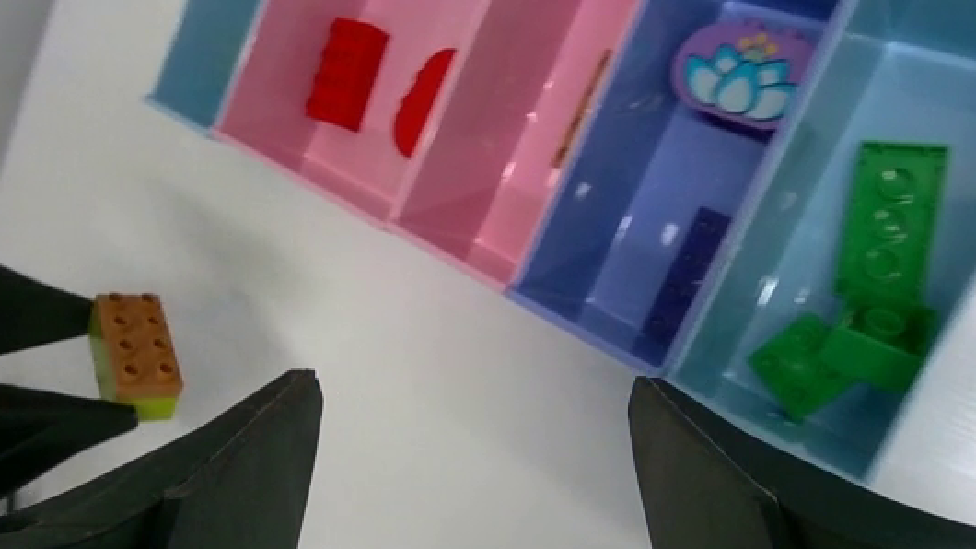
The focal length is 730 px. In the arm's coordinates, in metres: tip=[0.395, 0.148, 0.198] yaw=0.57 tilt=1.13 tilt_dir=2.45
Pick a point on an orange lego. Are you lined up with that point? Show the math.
Orange lego: pixel (135, 363)
Going straight down, the gripper lands at: (730, 408)
Offset right in the picture ≈ -0.248 m
Offset up in the picture ≈ 0.024 m
Picture right, in the arm's axes = (cos(yaw), sin(yaw)) = (cos(0.57), sin(0.57)) = (0.842, 0.540)
Picture up, in the arm's axes = (-sin(yaw), cos(yaw)) = (-0.540, 0.842)
Move = offset right * picture right + offset up * picture up = -0.248 * (0.842, 0.540) + 0.024 * (-0.540, 0.842) = (-0.222, -0.114) m
Goal = tip + move = (0.395, 0.148) + (-0.222, -0.114) = (0.173, 0.034) m
Distance to move = sqrt((-0.222)^2 + (-0.114)^2) = 0.250 m
Lined up (within 0.02 m)? 0.250 >= 0.02, so no
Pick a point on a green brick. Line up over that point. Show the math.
Green brick: pixel (894, 207)
Going straight down, the gripper lands at: (730, 408)
Offset right in the picture ≈ 0.073 m
Offset up in the picture ≈ 0.075 m
Picture right, in the arm's axes = (cos(yaw), sin(yaw)) = (cos(0.57), sin(0.57)) = (0.842, 0.540)
Picture up, in the arm's axes = (-sin(yaw), cos(yaw)) = (-0.540, 0.842)
Move = offset right * picture right + offset up * picture up = 0.073 * (0.842, 0.540) + 0.075 * (-0.540, 0.842) = (0.021, 0.103) m
Goal = tip + move = (0.395, 0.148) + (0.021, 0.103) = (0.416, 0.251) m
Distance to move = sqrt(0.021^2 + 0.103^2) = 0.105 m
Lined up before moving (within 0.02 m)? 0.105 >= 0.02, so no
